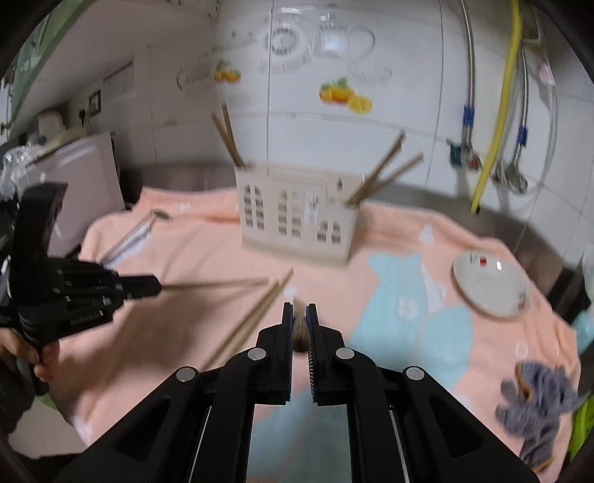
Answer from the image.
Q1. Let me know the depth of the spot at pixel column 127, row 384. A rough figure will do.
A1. 0.17 metres

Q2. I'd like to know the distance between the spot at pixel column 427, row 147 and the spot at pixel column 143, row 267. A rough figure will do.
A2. 0.57 metres

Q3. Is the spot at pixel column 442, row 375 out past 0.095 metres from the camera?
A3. yes

